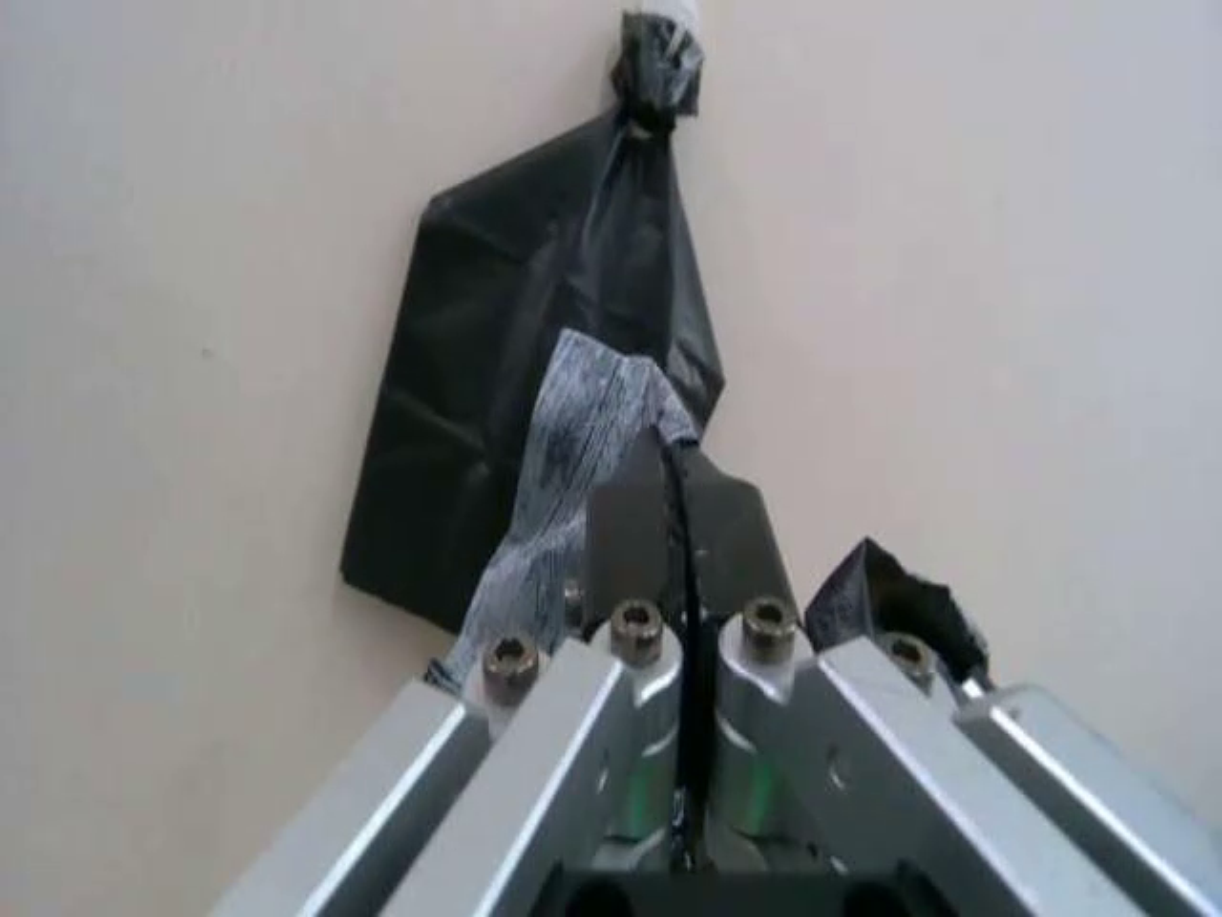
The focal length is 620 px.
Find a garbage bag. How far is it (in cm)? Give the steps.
Position in the image: (569, 237)
Edge pixels: (406, 287), (718, 361)
Apparent span = √((718 − 406)² + (361 − 287)²) = 321 px
True span ≈ 27.6 cm
Distance from the camera = focal length × true span ÷ apparent span = 620 × 27.6 ÷ 321 = 53.3 cm
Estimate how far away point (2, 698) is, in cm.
45.5
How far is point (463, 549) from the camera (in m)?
0.511
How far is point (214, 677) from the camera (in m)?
0.502
